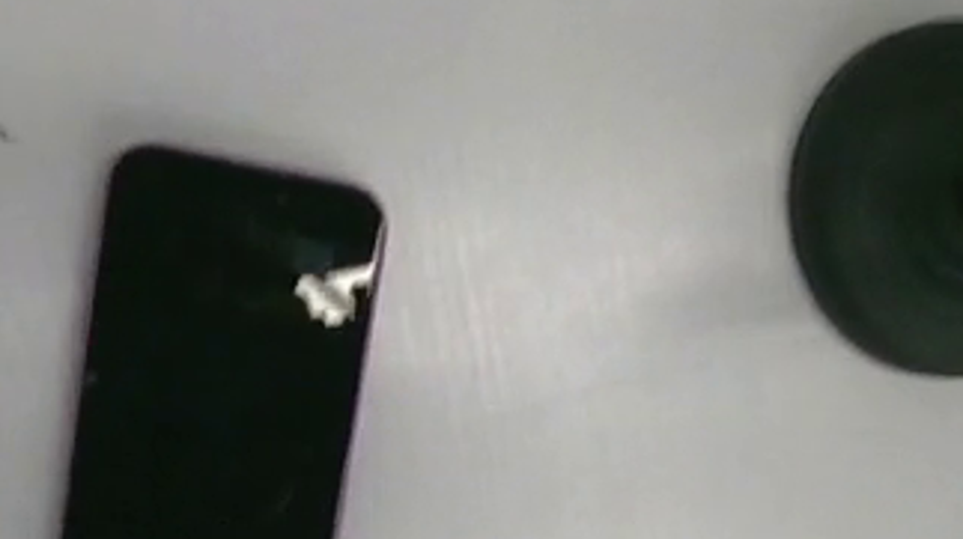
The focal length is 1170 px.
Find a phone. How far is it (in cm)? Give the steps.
Position in the image: (237, 278)
Edges: (78, 404), (349, 449)
Size in the image = √((349 - 78)² + (449 - 404)²) = 275 px
True size ≈ 6.9 cm
Distance = focal length · true size / size in the image = 1170 · 6.9 / 275 = 29.4 cm
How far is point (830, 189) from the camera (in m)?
0.349
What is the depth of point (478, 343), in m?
0.331
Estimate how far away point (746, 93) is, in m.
0.346
